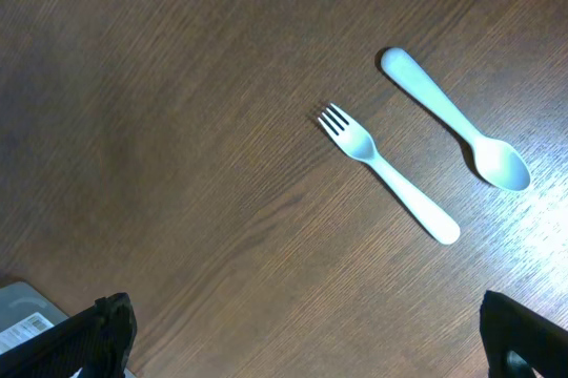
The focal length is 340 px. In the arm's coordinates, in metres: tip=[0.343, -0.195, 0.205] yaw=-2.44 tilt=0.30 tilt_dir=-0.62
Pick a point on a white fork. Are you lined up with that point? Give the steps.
White fork: pixel (347, 132)
Where the gripper would land: (318, 194)
Error right in the image ≈ 0.025 m
Error up in the image ≈ 0.054 m
Image right, in the arm's axes = (cos(yaw), sin(yaw)) = (cos(-2.44), sin(-2.44)) = (-0.764, -0.645)
Image up, in the arm's axes = (-sin(yaw), cos(yaw)) = (0.645, -0.764)
Move = error right * image right + error up * image up = 0.025 * (-0.764, -0.645) + 0.054 * (0.645, -0.764) = (0.016, -0.057) m
Goal = tip + move = (0.343, -0.195) + (0.016, -0.057) = (0.359, -0.252) m
Length of the move = sqrt(0.016^2 + (-0.057)^2) = 0.059 m
Lined up (within 0.02 m)? 0.059 >= 0.02, so no
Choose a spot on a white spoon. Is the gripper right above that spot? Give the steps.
White spoon: pixel (499, 162)
Where the gripper would land: (318, 194)
Error right in the image ≈ 0.151 m
Error up in the image ≈ 0.031 m
Image right, in the arm's axes = (cos(yaw), sin(yaw)) = (cos(-2.44), sin(-2.44)) = (-0.764, -0.645)
Image up, in the arm's axes = (-sin(yaw), cos(yaw)) = (0.645, -0.764)
Move = error right * image right + error up * image up = 0.151 * (-0.764, -0.645) + 0.031 * (0.645, -0.764) = (-0.095, -0.121) m
Goal = tip + move = (0.343, -0.195) + (-0.095, -0.121) = (0.248, -0.316) m
Length of the move = sqrt((-0.095)^2 + (-0.121)^2) = 0.154 m
Lined up (within 0.02 m)? 0.154 >= 0.02, so no
